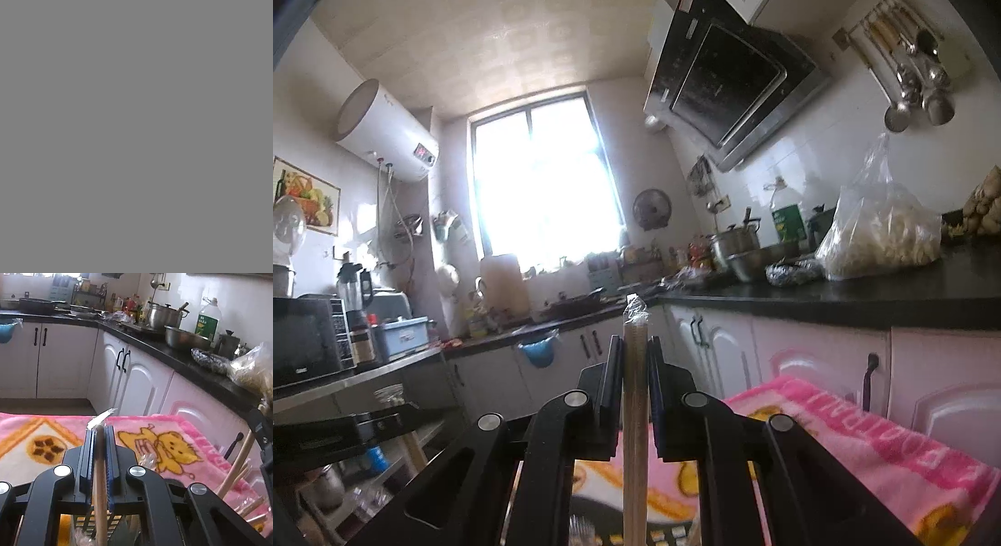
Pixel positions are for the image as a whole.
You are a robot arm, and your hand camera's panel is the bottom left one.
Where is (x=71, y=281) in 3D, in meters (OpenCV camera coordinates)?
(-0.558, -1.186, 1.477)

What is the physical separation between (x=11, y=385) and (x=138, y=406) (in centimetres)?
95.0

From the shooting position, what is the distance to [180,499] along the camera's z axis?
0.247 ft

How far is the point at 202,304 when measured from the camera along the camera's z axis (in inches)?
42.23

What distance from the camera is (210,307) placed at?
3.362 feet

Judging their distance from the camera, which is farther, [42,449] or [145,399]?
[145,399]

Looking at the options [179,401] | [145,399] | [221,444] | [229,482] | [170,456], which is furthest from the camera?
[145,399]

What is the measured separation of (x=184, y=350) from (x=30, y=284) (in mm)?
1482

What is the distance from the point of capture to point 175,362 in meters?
0.710

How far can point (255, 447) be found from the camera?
1.567ft

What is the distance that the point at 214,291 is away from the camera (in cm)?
109.6

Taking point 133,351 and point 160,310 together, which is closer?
point 133,351

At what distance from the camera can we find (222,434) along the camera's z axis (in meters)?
0.577

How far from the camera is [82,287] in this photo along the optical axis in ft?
4.955

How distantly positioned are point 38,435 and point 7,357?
39.89 inches

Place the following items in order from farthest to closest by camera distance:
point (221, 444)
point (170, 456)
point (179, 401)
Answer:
1. point (179, 401)
2. point (221, 444)
3. point (170, 456)

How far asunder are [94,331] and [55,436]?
1.090 metres

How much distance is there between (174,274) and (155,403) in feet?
4.045

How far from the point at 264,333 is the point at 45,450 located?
114.7cm

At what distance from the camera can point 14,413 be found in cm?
118.4

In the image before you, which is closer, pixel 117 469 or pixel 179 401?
pixel 117 469

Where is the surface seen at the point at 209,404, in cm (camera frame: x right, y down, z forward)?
(24.1, -1.0, 62.3)

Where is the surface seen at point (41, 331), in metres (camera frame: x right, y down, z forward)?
(-0.620, -0.517, 1.129)
